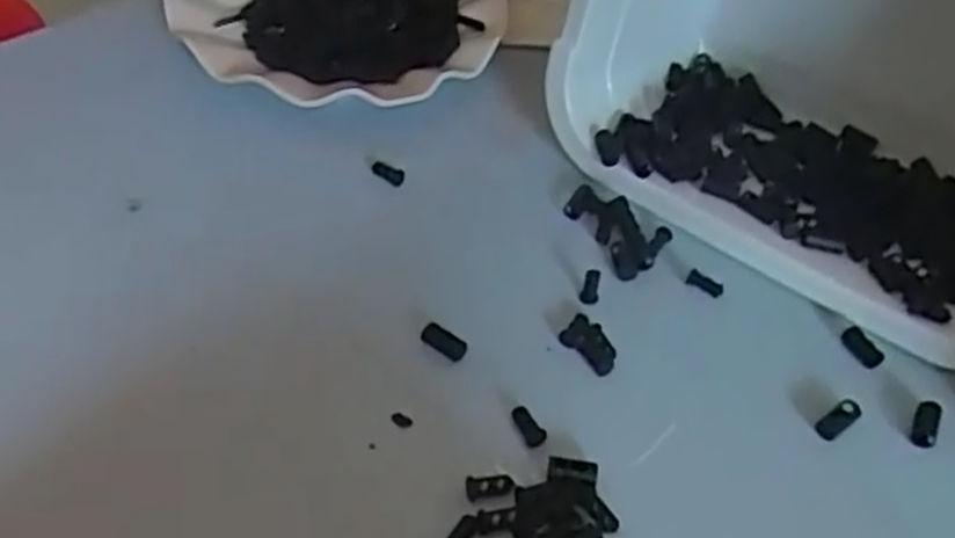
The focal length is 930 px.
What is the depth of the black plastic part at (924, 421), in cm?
36.1
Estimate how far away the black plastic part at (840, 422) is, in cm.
35.7
